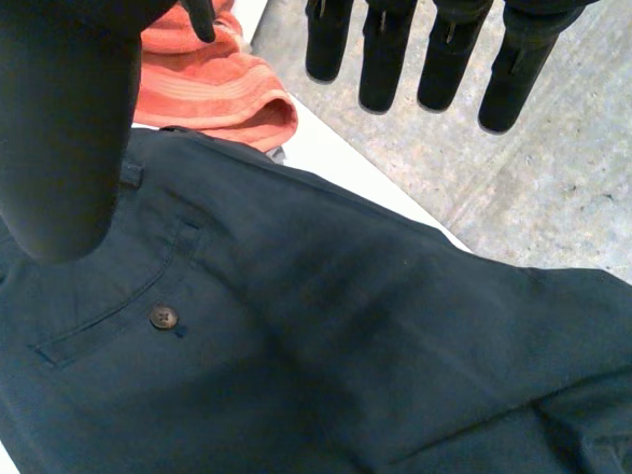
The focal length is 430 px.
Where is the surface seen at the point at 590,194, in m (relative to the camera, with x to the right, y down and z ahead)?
(0.346, -0.054, 0.531)

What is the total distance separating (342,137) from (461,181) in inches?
9.23

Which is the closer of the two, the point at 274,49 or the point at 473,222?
the point at 473,222

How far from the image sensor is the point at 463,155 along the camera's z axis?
63.1cm

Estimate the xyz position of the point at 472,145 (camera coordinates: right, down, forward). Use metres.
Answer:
(0.230, -0.134, 0.622)

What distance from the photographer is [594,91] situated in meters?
0.52

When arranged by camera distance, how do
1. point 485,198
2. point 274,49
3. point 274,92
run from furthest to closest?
point 274,49 > point 485,198 > point 274,92

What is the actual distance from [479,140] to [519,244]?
0.16m

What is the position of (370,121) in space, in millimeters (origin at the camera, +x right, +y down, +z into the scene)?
(95, -200, 731)

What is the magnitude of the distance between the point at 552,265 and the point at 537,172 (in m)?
0.13

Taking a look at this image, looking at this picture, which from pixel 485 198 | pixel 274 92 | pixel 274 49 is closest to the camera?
pixel 274 92

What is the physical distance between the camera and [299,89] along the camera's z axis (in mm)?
824

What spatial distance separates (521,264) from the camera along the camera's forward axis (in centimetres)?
59.2

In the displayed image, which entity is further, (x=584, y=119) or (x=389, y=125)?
(x=389, y=125)

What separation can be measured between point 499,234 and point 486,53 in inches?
10.16

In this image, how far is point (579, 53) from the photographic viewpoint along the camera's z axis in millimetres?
523

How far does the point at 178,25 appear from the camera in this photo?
44.2 cm

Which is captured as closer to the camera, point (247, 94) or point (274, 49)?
point (247, 94)

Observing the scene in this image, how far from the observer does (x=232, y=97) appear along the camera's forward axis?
50.2 centimetres

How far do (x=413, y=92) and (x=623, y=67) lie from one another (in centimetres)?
27.5

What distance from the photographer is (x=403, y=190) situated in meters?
0.70

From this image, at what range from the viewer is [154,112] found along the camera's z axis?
17.53 inches

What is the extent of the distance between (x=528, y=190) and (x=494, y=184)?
46 millimetres
